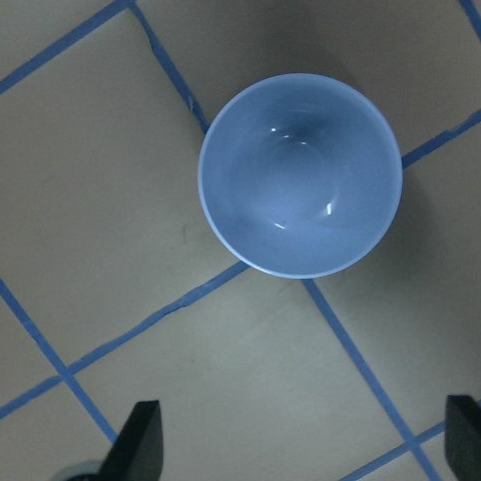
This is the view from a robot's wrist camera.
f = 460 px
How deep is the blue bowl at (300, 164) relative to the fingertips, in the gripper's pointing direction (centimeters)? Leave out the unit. 24.8
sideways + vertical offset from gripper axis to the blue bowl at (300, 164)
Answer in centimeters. 1.6 right, 9.6 up
